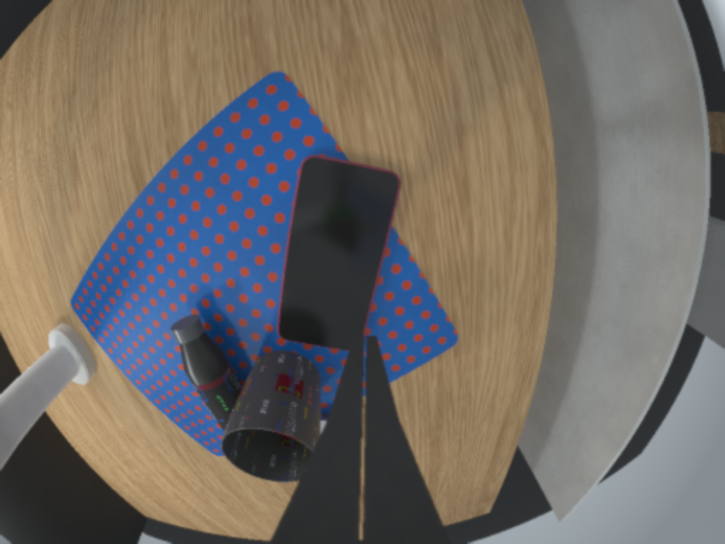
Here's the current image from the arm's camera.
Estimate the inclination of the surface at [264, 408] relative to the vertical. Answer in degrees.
1°

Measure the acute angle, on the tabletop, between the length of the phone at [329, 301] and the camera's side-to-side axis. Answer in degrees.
78°

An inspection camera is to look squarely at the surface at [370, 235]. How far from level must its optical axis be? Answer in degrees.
90°

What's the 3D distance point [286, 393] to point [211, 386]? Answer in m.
0.08 meters

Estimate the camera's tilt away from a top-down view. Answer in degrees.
20°

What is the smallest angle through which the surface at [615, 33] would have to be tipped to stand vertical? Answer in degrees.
0°

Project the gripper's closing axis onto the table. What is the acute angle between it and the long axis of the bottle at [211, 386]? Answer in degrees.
78°

